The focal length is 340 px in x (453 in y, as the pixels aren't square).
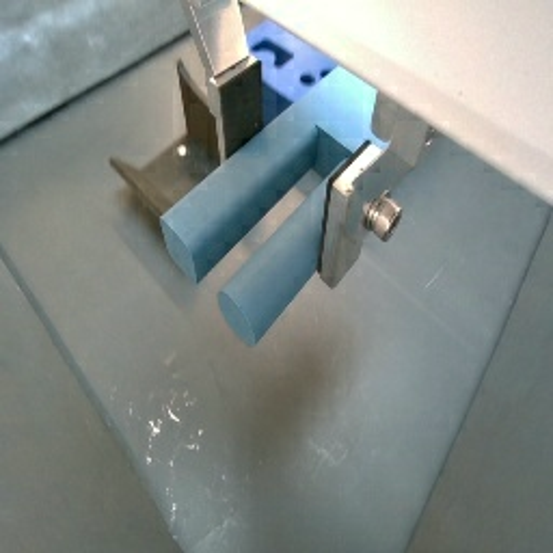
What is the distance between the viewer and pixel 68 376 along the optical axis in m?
0.268

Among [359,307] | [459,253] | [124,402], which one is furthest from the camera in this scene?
[459,253]

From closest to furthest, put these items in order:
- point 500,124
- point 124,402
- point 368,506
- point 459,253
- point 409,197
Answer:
1. point 500,124
2. point 368,506
3. point 124,402
4. point 459,253
5. point 409,197

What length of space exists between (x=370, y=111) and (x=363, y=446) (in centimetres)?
19.0

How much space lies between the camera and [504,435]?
0.778ft

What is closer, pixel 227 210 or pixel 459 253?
pixel 227 210

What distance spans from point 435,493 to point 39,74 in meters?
0.546

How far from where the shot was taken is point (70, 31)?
1.445 ft

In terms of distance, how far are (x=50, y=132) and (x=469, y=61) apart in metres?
0.488

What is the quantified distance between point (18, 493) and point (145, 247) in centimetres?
19.1

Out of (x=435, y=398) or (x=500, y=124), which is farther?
(x=435, y=398)

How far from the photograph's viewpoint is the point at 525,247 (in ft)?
1.157

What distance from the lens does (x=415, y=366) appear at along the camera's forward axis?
0.958 ft

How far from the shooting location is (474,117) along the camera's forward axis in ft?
0.205

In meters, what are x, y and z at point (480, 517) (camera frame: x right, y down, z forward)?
(0.134, 0.115, 0.212)

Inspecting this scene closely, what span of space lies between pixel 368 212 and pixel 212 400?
8.02 inches

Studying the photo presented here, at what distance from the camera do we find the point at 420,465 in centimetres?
25.6

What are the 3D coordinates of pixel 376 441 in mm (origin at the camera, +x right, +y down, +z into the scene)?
(84, 98, 264)

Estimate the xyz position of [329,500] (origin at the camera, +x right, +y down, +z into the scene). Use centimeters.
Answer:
(4.3, 12.3, 24.5)

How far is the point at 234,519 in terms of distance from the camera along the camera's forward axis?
23.8cm

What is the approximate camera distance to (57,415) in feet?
0.786

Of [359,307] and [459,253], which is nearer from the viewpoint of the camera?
[359,307]

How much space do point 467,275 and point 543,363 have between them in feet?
0.313
